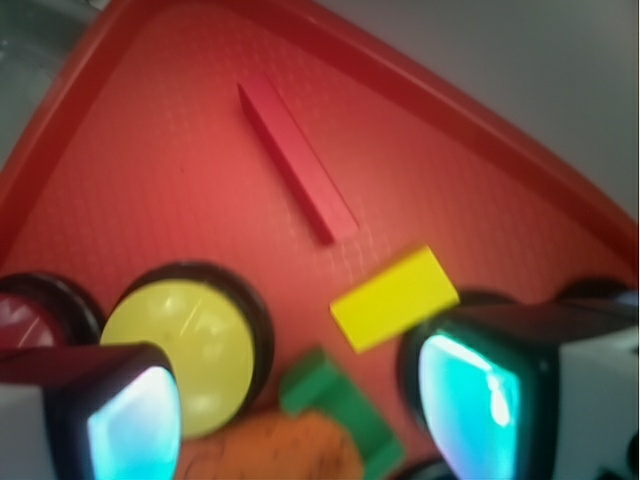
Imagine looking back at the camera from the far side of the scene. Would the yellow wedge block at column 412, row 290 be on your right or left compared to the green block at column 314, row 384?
left
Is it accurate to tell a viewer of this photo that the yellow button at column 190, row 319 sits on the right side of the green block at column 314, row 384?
no
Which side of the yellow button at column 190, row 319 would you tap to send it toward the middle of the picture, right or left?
left
